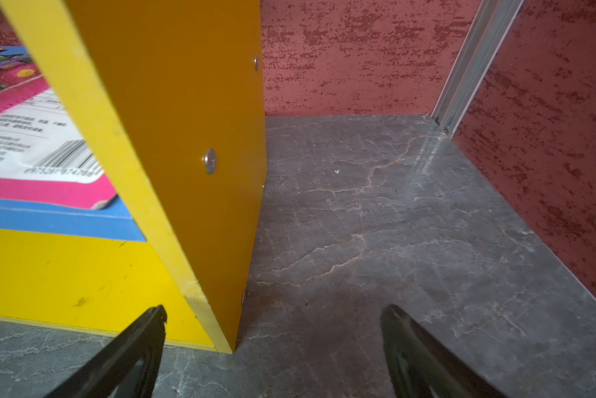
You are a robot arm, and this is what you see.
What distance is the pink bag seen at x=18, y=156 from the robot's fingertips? 11.9 cm
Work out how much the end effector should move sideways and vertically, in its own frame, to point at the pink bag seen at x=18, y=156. 10.1 cm to the left, 5.8 cm up
